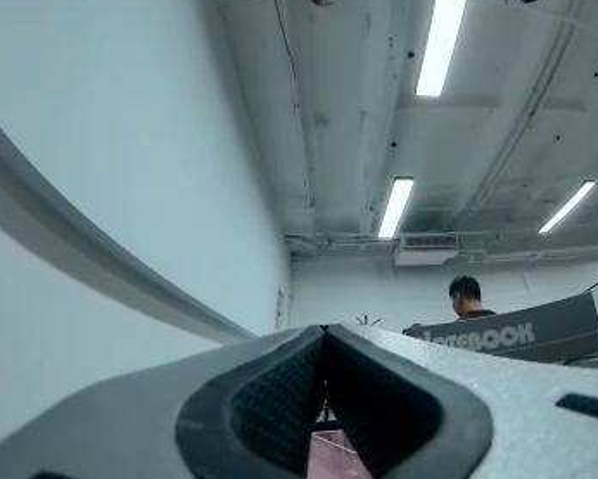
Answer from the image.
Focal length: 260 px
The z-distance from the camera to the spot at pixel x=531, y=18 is 1.246 meters.
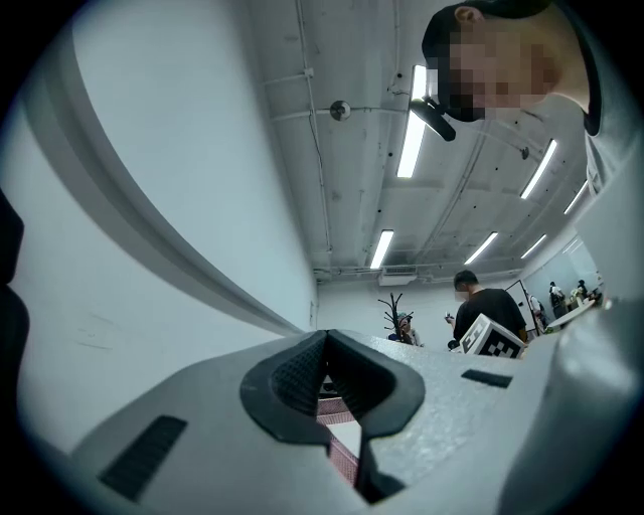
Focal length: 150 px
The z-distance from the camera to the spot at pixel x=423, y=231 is 3.174 meters.
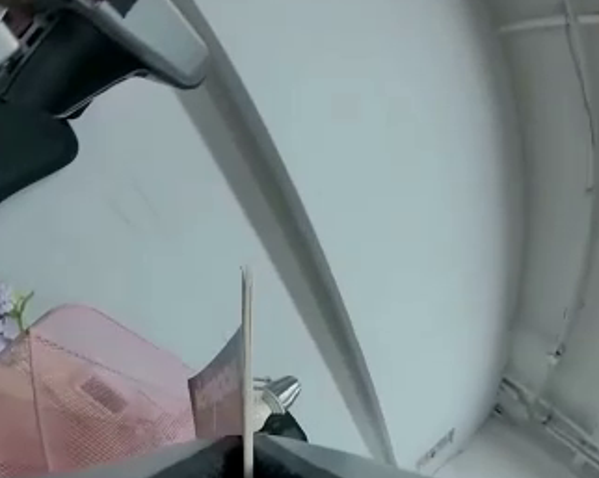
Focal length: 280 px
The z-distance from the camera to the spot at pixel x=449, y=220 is 1.424 meters.
